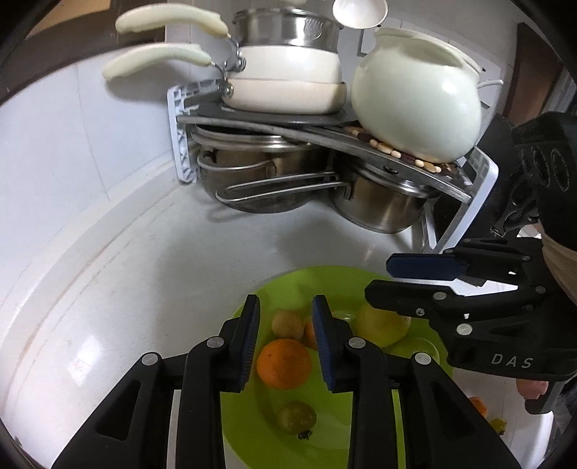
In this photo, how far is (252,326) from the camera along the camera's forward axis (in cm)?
9.4

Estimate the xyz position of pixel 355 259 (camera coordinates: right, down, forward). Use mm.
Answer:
(84, 18, 261)

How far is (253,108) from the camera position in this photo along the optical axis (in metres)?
0.22

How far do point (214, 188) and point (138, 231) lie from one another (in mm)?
126

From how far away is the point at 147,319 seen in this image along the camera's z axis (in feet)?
0.59

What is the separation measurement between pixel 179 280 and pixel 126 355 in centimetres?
10.2

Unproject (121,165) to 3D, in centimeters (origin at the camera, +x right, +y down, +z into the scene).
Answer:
(-22.4, -10.8, 22.6)

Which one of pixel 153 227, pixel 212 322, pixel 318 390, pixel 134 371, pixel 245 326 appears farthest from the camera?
pixel 153 227

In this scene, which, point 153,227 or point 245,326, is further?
point 153,227

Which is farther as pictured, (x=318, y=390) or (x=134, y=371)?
(x=318, y=390)

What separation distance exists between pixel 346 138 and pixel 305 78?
0.08m

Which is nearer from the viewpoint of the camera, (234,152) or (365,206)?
(234,152)

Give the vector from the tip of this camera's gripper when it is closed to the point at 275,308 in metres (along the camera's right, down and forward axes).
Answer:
(-0.010, 0.022, 0.062)

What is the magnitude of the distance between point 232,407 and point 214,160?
0.843 feet

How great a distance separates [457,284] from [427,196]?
0.437 feet

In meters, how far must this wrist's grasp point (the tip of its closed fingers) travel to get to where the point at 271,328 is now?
0.06

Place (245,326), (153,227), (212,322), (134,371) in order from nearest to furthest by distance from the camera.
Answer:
(134,371), (245,326), (212,322), (153,227)

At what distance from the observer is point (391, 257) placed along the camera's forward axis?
0.15 m

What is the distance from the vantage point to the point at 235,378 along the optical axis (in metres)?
0.07

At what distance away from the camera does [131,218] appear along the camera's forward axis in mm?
263

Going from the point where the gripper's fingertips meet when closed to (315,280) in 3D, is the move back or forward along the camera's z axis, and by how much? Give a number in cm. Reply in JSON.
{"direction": "forward", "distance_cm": 8.3}

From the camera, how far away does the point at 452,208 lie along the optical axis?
26.9 cm

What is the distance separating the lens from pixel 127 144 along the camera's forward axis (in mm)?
220

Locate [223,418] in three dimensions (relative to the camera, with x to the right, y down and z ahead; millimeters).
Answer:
(-45, 124, 118)

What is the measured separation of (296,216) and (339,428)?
0.26 meters

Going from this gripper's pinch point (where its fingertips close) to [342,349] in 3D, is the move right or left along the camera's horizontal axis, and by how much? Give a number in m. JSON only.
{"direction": "right", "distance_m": 0.021}

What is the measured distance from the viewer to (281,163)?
241 mm
